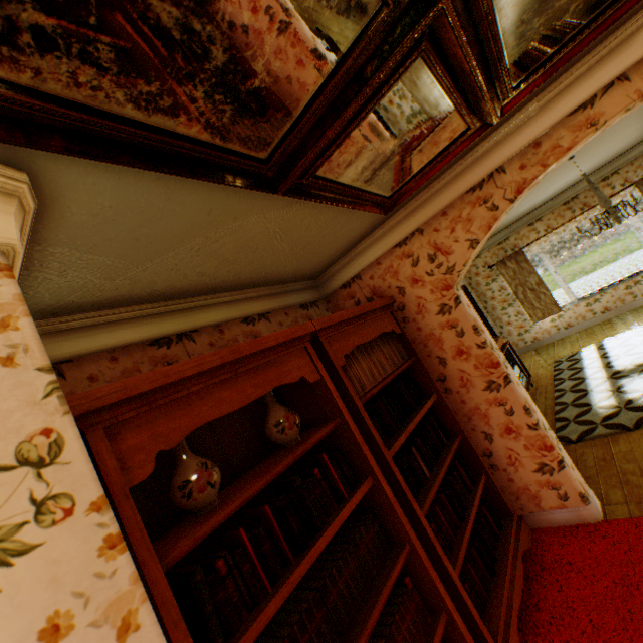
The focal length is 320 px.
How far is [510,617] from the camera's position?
2127 millimetres

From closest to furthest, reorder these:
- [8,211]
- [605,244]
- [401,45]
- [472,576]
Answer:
[8,211] < [401,45] < [472,576] < [605,244]

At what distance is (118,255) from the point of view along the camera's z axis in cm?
159

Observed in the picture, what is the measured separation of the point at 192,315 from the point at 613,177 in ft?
31.3

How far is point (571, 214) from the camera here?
25.6 ft

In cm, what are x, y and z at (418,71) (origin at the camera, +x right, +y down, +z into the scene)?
(44, -114, 146)

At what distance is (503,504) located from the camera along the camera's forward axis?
116 inches

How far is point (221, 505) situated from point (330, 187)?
176cm

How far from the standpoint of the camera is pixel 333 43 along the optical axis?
3.68ft

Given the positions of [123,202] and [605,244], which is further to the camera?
[605,244]

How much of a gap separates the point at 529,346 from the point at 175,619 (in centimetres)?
994

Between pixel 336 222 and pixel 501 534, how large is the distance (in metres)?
3.00

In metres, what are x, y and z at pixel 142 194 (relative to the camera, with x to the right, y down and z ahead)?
(-0.74, -0.52, 1.32)

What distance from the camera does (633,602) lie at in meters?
2.03

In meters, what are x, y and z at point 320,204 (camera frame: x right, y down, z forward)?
(0.00, -0.79, 2.18)

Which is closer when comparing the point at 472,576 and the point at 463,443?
the point at 472,576

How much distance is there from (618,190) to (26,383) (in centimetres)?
1035

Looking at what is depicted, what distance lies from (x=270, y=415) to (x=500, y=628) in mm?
2027

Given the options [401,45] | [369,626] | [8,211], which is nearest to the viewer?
[8,211]

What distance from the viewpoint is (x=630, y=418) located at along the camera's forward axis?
12.3 feet

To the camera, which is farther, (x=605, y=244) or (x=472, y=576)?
(x=605, y=244)

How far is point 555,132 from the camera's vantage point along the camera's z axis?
238 cm

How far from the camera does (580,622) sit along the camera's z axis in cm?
207
